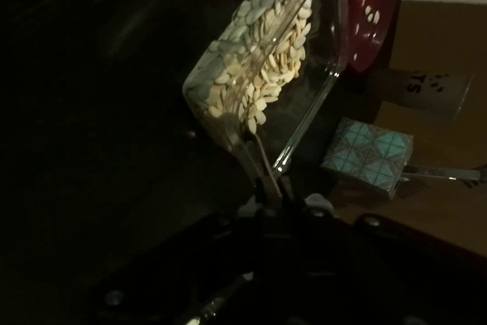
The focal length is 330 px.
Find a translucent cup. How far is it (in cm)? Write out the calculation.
Position in the image: (440, 99)
Edge pixels: (416, 109), (419, 71)
Size in the image = sqrt((419 - 416)^2 + (109 - 71)^2) = 38 px
Actual size ≈ 7.3 cm
Depth = focal length * actual size / size in the image = 330 * 7.3 / 38 = 63.4 cm
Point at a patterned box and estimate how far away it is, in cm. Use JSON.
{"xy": [366, 153], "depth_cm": 60.4}
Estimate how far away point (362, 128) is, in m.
0.615
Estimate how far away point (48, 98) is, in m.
0.194
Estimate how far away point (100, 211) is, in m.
0.256
